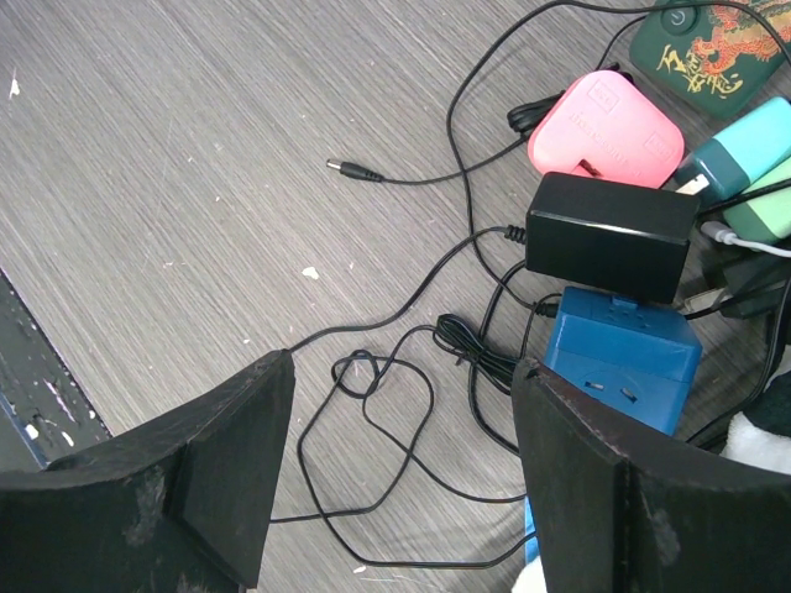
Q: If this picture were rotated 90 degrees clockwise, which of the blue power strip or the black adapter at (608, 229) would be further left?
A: the blue power strip
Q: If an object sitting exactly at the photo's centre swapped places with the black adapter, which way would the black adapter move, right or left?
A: left
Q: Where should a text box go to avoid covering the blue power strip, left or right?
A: left
